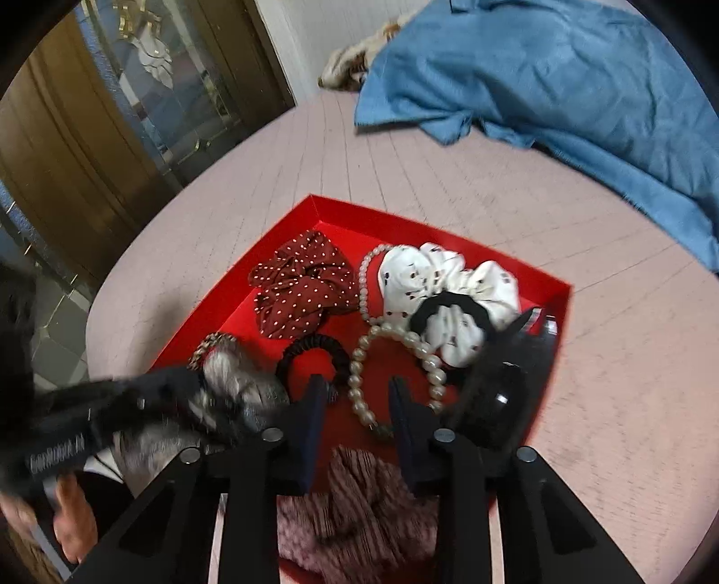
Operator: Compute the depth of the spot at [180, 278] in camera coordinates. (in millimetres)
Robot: ~279 millimetres
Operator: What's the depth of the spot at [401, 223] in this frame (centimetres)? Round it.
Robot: ~20 centimetres
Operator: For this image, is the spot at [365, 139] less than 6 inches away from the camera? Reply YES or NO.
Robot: NO
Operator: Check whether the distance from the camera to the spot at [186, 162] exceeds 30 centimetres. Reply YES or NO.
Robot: YES
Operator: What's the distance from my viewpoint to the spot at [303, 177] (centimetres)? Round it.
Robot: ~34 centimetres
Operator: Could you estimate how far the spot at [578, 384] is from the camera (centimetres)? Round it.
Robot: ~14 centimetres
